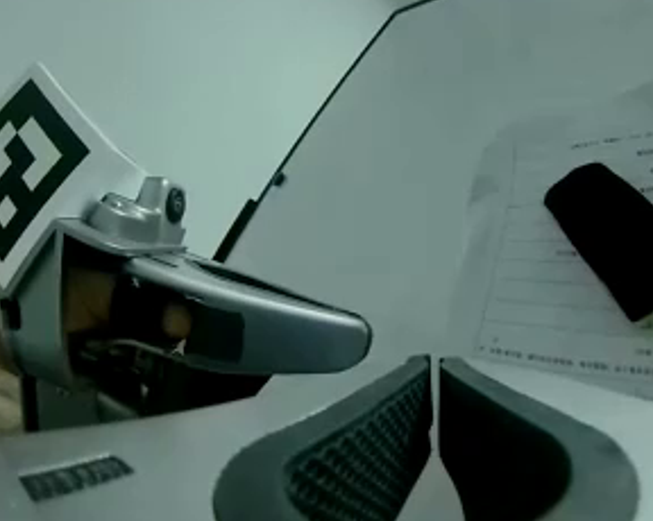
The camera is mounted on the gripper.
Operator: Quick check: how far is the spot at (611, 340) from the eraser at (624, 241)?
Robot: Roughly 2.6in.
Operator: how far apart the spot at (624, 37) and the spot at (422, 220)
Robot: Roughly 12.3in.
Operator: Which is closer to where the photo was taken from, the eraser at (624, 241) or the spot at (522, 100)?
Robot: The eraser at (624, 241).
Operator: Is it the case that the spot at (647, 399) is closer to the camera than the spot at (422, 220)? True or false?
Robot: True.
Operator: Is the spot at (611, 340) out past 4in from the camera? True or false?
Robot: True.
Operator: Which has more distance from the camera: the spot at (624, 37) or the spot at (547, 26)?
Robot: The spot at (547, 26).
